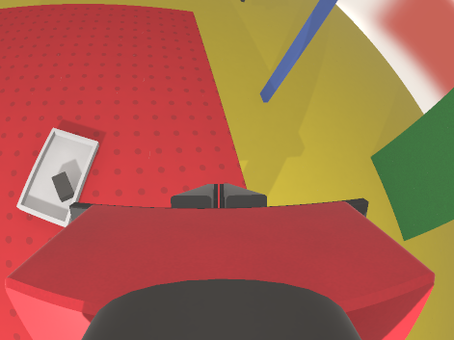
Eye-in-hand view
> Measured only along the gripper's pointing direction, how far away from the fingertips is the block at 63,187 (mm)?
151 mm.
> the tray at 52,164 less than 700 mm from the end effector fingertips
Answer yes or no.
Yes.
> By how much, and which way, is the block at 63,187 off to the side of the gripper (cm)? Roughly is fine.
Left by 23 cm.
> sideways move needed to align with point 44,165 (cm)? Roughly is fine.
Left by 28 cm.
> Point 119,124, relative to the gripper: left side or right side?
Left.
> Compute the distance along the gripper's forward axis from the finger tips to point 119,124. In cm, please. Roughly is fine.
27 cm.
